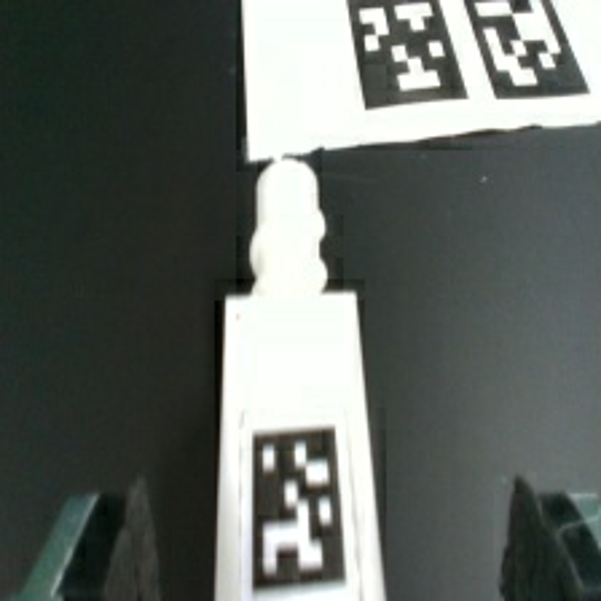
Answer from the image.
[request] Depth of the spot at pixel column 444, row 473 from the viewer? Roughly is fine.
[reply] About 5 inches
[request] Along the viewing direction, how far away is the spot at pixel column 264, row 84? Roughly is fine.
[reply] About 7 inches
[request] Tell me how far into the scene the spot at pixel column 505, row 460 sits, measured from the camera. Roughly is fine.
[reply] About 5 inches
[request] Range to the spot at pixel column 328, row 68? Roughly is fine.
[reply] About 8 inches
[request] Estimate the true distance between the spot at pixel column 505, row 460 and the spot at pixel column 224, row 465. Roughly is fine.
[reply] About 4 inches
[request] From the viewpoint of this shot, is the spot at pixel column 481, row 148 under 3 inches away? (yes/no)
[reply] No
[request] What distance is there between the spot at pixel column 264, row 84 and the spot at pixel column 444, row 473? Roughly is fine.
[reply] About 5 inches
[request] How far from the camera would you say the spot at pixel column 256, row 342 is? Roughly is fine.
[reply] About 4 inches
